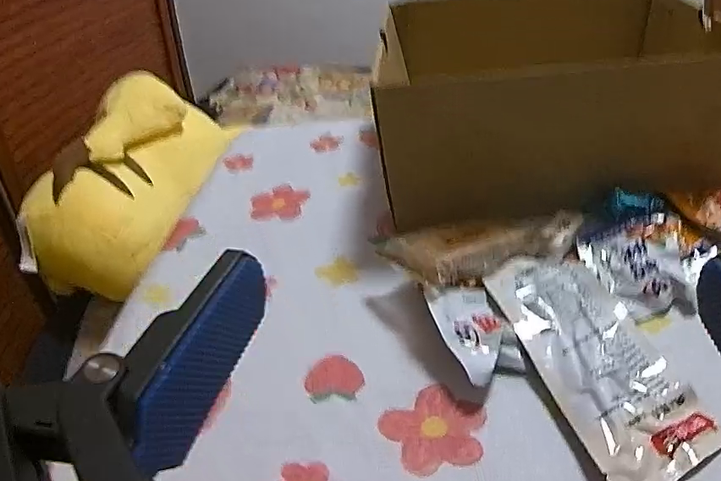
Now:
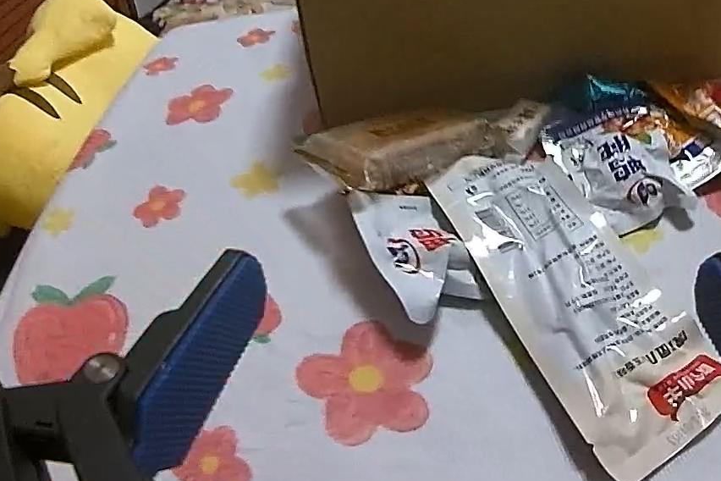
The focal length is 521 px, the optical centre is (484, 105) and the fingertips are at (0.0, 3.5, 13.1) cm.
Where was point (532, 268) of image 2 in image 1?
[565, 346]
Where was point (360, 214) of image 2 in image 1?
[433, 304]
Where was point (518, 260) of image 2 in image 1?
[554, 340]
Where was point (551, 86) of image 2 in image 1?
[585, 199]
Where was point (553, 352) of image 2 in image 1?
[579, 408]
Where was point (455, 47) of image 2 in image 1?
[507, 169]
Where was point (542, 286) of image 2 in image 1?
[572, 359]
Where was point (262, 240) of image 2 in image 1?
[345, 321]
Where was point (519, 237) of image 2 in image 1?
[555, 323]
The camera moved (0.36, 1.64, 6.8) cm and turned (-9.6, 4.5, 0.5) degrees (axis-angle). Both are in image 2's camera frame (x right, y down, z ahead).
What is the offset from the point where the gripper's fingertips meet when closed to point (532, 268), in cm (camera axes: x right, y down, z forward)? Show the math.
Match in image 1: (565, 346)
Lens distortion: too large to triangulate
Estimated depth ≈ 20.6 cm
Right of the camera ≈ 2.0 cm
Down from the camera ≈ 6.7 cm
From the fingertips = (right, down, depth) - fingertips = (2.0, 6.7, 20.6) - (0.0, 3.5, 13.1) = (2.0, 3.2, 7.5) cm
Between the fingers? no
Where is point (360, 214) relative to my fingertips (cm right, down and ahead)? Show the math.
Match in image 1: (433, 304)
Lens distortion: small
Without the rotation = (433, 304) rotated by (9.6, -4.5, -0.5) degrees = (396, 211)
Disparity in x = 396 - 360 = 36 px
Pixels from centre = 396 - 484 = -88 px
Depth = (focal length × move right - pixels from centre × move ahead) / disparity = (521 × 0.36 - (-88) × 6.8) / 36 = (187.56 - (-598.4)) / 36 = 785.96 / 36 = 21.8 cm
Right of the camera ≈ -5.4 cm
Down from the camera ≈ 4.7 cm
From the fingertips = (right, down, depth) - fingertips = (-5.4, 4.7, 21.8) - (0.0, 3.5, 13.1) = (-5.4, 1.2, 8.7) cm
Between the fingers? no
